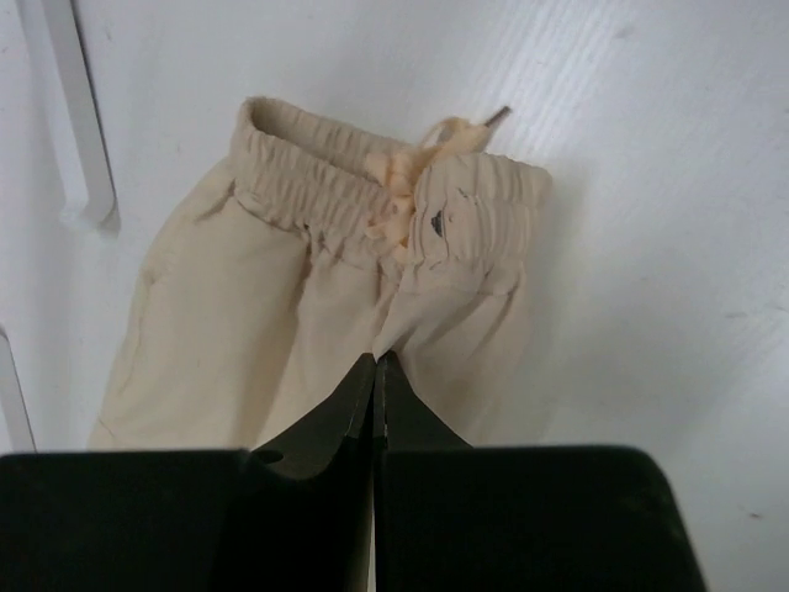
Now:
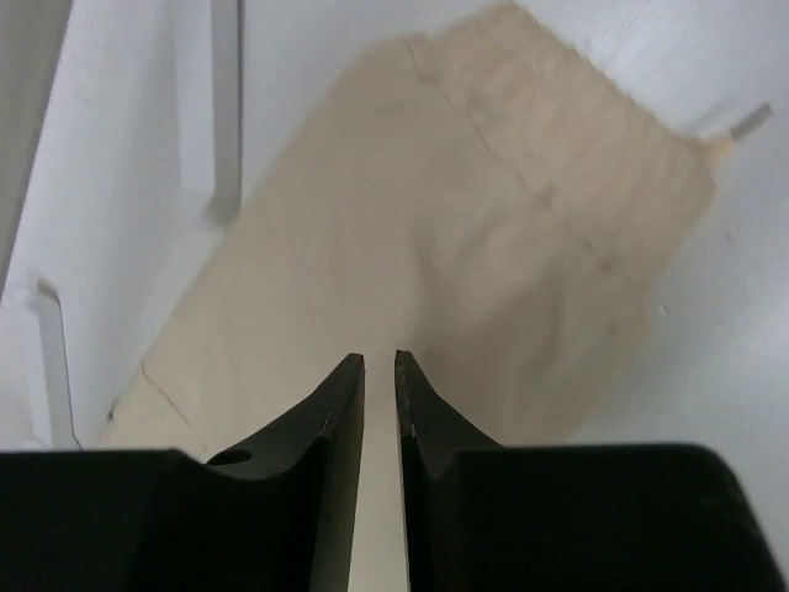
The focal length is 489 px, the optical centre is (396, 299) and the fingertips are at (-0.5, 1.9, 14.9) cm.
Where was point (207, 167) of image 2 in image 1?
[80, 179]
